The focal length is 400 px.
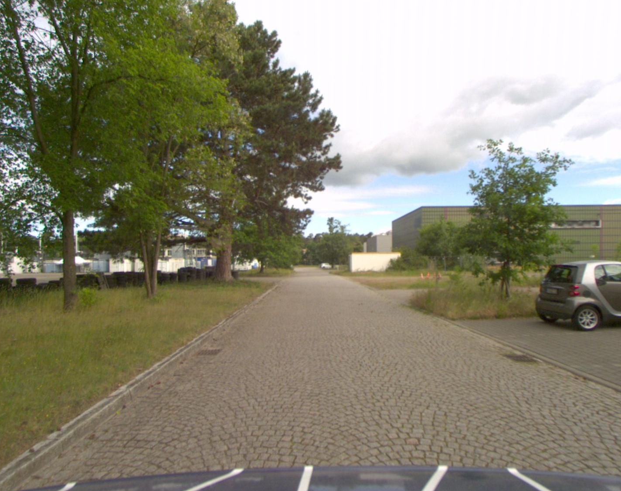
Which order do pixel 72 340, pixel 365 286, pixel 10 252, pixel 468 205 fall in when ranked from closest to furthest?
pixel 72 340 < pixel 10 252 < pixel 365 286 < pixel 468 205

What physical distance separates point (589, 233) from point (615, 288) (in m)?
66.2

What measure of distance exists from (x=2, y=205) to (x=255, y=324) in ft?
26.3

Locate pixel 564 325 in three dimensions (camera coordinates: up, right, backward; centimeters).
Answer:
(-184, 581, -899)

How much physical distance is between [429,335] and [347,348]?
2.50 meters

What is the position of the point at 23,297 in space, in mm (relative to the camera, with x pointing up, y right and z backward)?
(-1836, -10015, -13757)

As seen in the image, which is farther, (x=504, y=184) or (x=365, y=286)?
(x=365, y=286)

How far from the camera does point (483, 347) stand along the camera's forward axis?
8285 millimetres

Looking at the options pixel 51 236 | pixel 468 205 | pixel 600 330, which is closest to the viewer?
pixel 600 330

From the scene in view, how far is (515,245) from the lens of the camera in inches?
489

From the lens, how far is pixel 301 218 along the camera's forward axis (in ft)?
95.3

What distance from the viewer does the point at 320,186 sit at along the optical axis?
27.8 metres

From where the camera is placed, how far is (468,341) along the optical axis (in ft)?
29.1

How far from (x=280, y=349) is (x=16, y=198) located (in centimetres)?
886

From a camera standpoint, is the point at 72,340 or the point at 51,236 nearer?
the point at 72,340

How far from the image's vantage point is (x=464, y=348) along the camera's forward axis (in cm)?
798

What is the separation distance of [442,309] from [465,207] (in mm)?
56806

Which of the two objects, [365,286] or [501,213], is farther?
[365,286]

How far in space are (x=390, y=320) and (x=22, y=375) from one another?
29.7ft

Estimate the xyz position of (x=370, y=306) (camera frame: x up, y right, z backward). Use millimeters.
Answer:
(-2395, 2345, -15328)

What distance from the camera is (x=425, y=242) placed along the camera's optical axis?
51.8 m

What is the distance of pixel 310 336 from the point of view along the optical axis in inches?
355

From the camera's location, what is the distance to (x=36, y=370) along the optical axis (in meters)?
5.25
